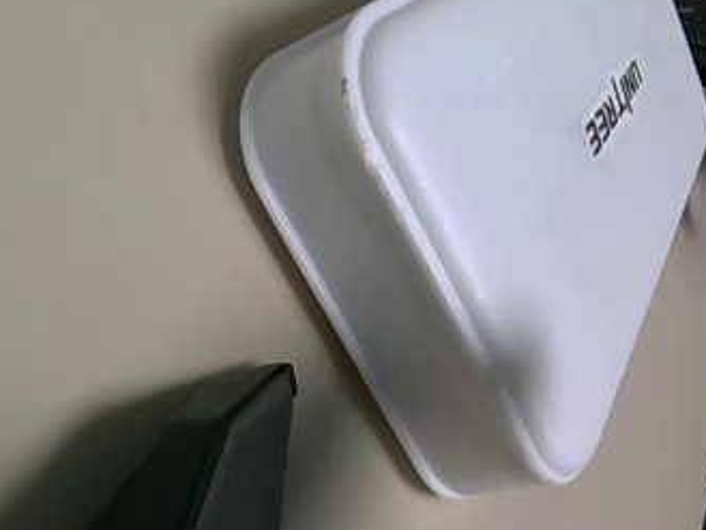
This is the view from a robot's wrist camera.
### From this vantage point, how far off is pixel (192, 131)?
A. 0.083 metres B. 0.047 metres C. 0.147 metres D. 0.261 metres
C

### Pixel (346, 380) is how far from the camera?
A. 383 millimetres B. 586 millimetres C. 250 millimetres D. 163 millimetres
D

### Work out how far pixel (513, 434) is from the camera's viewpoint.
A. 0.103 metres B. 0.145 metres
B

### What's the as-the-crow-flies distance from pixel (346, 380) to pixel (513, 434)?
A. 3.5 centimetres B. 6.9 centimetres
A

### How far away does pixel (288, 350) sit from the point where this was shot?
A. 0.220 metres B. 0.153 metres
B

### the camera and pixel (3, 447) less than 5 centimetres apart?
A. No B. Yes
A

